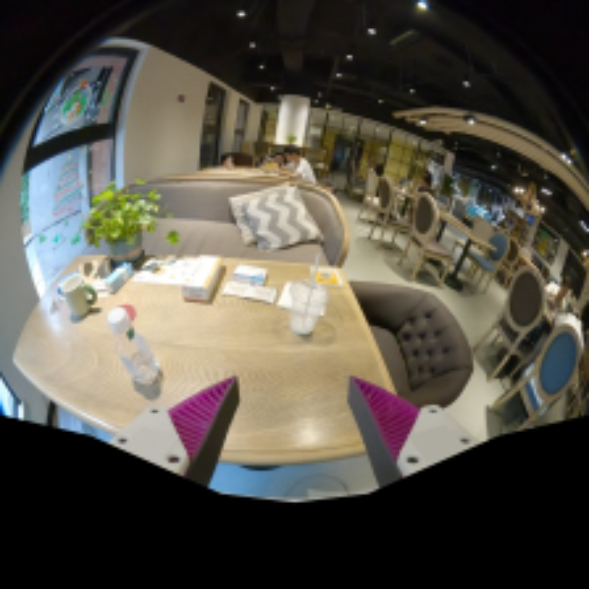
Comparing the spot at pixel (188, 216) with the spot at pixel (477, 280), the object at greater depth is the spot at pixel (477, 280).
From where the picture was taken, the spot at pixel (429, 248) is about 2.14m away.
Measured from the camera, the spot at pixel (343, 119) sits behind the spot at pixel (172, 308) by 4.18m.
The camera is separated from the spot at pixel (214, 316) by 0.54m.
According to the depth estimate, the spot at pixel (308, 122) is 4.74m from the camera.
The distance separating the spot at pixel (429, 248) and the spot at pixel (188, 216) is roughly 2.33m.
